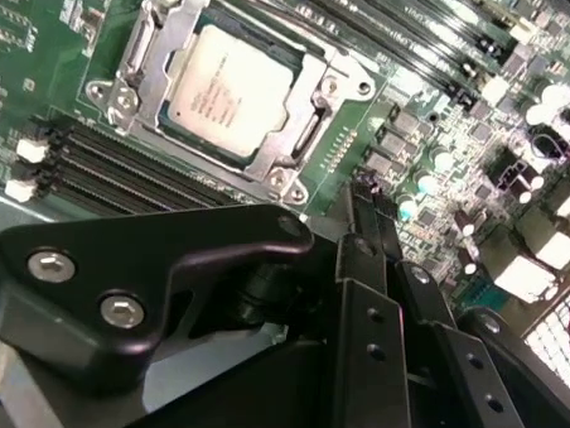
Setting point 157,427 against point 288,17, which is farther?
point 288,17

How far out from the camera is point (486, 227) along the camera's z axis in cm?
23.2

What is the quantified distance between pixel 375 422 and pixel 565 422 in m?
0.050

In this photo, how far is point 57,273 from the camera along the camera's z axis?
74mm

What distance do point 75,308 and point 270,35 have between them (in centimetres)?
15.2

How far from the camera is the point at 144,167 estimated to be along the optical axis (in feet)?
0.739

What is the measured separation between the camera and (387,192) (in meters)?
0.227

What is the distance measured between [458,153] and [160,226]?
15.9 centimetres

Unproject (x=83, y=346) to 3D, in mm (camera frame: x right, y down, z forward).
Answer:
(-27, 18, 68)

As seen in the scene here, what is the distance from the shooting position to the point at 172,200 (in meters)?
0.233

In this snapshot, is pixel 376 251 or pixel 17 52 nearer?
pixel 376 251

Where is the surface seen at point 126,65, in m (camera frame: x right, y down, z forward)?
(-0.061, -0.057, 0.202)

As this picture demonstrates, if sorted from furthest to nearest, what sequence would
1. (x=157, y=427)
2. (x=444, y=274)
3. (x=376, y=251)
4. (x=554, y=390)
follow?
1. (x=444, y=274)
2. (x=376, y=251)
3. (x=554, y=390)
4. (x=157, y=427)

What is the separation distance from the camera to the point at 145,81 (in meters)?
0.203

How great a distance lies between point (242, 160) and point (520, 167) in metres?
0.120

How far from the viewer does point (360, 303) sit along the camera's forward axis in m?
0.096

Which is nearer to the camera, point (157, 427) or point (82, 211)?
point (157, 427)

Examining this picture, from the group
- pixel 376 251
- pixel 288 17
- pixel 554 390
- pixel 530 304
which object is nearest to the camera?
pixel 554 390

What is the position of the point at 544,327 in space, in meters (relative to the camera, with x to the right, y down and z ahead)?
(0.114, 0.050, 0.208)

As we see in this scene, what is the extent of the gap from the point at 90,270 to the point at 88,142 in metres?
0.157

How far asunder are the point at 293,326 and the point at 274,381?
0.037 metres

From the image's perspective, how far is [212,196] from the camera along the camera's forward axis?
23.0cm

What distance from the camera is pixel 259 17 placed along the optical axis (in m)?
0.194
